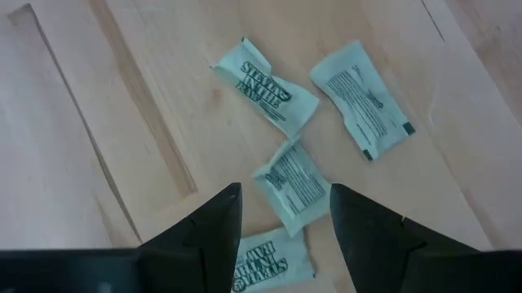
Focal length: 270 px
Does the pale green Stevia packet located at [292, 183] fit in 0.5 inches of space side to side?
no
